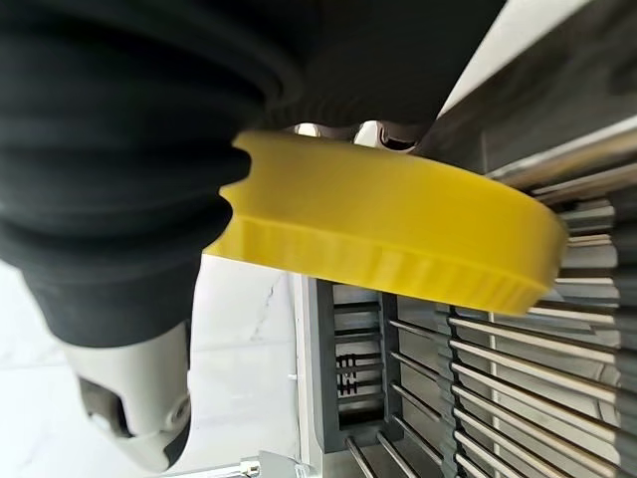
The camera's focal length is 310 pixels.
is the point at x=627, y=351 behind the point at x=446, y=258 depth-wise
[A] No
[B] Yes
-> B
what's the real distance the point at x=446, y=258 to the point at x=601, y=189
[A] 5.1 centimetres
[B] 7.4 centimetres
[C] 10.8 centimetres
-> B
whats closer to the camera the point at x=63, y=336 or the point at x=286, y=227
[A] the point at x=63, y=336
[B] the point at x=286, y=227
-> A
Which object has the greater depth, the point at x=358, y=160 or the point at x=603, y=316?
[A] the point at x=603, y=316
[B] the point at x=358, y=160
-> A
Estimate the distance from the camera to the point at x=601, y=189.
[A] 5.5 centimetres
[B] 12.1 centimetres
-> B
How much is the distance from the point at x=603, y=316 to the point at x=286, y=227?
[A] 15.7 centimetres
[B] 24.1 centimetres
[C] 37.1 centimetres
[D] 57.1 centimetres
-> A
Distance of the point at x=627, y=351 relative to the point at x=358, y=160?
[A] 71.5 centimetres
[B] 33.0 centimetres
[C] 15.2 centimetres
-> C
